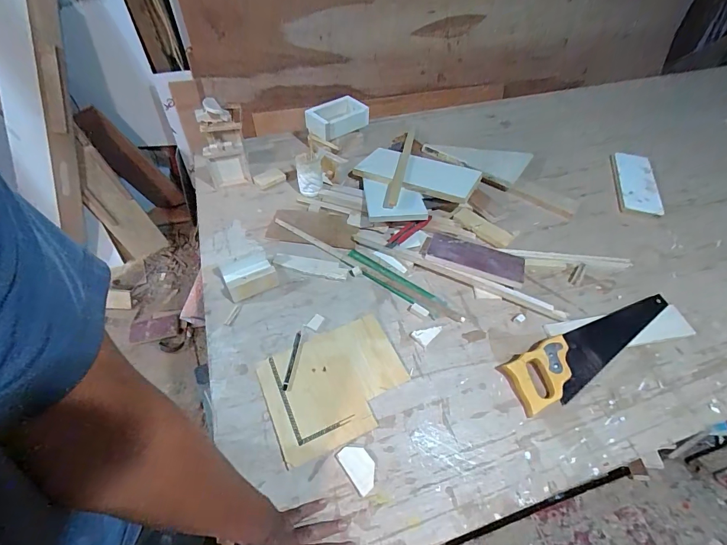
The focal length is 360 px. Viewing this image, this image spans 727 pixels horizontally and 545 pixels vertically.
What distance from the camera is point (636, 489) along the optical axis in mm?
1085

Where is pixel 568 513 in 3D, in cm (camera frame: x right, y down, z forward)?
(59.5, 70.1, 104.7)

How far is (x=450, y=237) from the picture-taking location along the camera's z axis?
2.829 ft

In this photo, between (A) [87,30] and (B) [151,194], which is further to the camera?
(B) [151,194]

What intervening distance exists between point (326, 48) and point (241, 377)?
60.82 inches

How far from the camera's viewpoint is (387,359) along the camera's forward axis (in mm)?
691

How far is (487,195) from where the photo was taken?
965 mm

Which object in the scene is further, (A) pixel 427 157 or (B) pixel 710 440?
(B) pixel 710 440

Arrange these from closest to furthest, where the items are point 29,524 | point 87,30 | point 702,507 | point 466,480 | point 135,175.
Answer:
point 29,524
point 466,480
point 702,507
point 87,30
point 135,175

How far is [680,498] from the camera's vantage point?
1.073m

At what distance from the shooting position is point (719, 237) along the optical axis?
2.959ft

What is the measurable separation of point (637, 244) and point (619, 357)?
1.230ft

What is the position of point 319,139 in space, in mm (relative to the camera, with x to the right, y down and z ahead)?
(-136, -412, 1117)

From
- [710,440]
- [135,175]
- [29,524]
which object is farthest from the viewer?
[135,175]

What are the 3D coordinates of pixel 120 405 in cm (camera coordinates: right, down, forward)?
(-16.9, 9.3, 25.1)

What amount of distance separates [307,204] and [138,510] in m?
0.781

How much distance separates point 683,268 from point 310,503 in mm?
974

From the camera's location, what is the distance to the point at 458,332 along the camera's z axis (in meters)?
0.733

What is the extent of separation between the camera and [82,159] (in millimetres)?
1664

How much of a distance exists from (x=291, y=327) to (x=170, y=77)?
1.556 meters

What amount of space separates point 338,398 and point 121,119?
6.485 ft

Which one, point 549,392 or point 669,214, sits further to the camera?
point 669,214

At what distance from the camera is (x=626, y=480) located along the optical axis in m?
1.101
